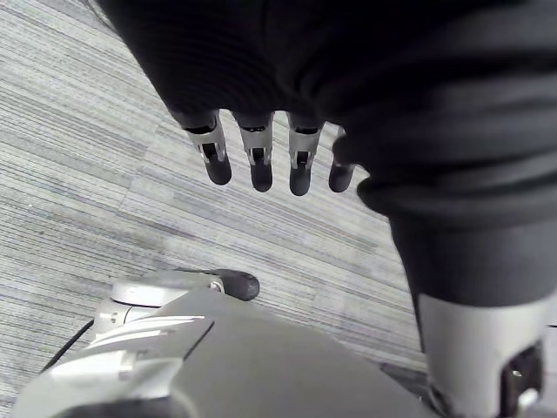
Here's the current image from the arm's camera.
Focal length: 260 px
Measured from the camera, the farther of the point at (160, 48) and the point at (104, 249) is the point at (104, 249).
Seen from the camera, the point at (159, 320) lies at a depth of 0.142 meters.
Of the pair the point at (50, 324) and the point at (130, 16), the one farther out is the point at (50, 324).
From where the picture was taken, the point at (427, 352) is about 0.067 meters away.
